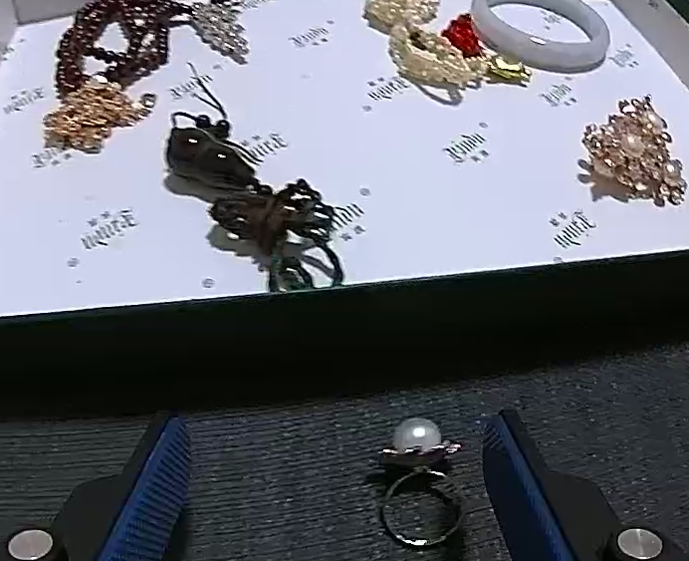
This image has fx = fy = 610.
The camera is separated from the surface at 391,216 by 18.9 centimetres.
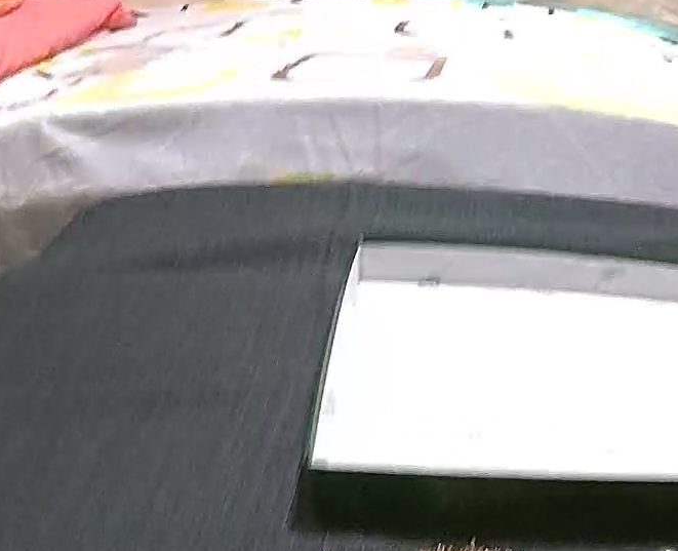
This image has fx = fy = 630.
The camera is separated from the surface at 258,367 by 35.5 centimetres.
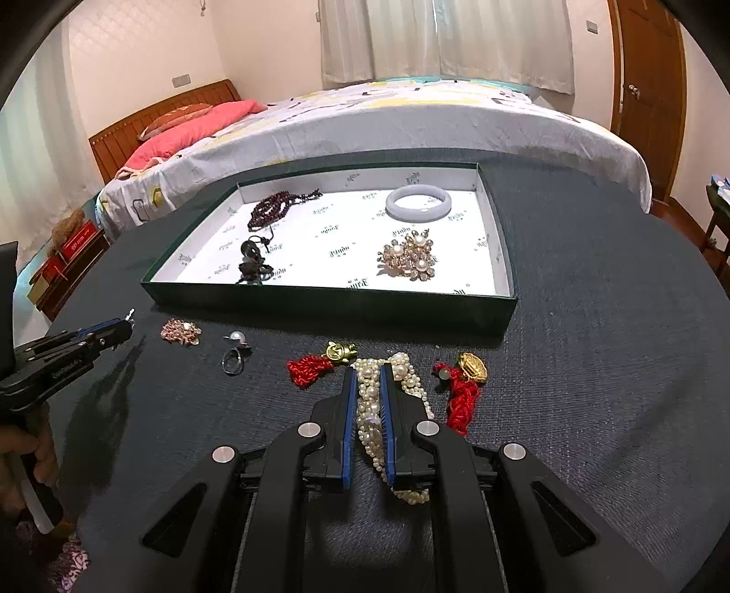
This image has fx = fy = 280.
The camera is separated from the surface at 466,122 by 40.8 centimetres.
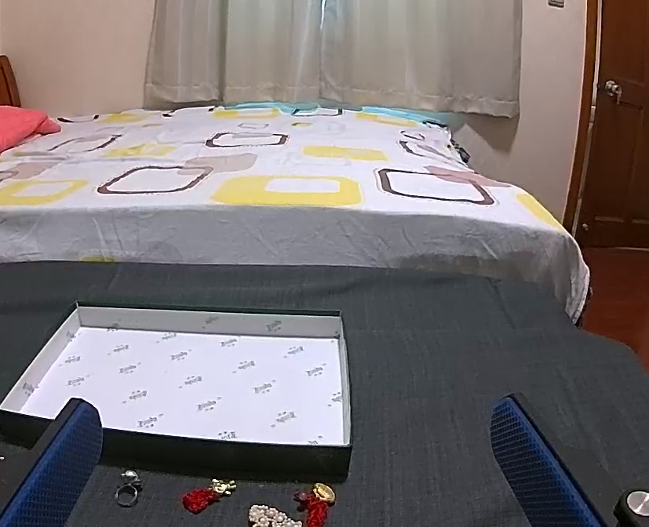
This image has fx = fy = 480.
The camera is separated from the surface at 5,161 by 118.5 centimetres.
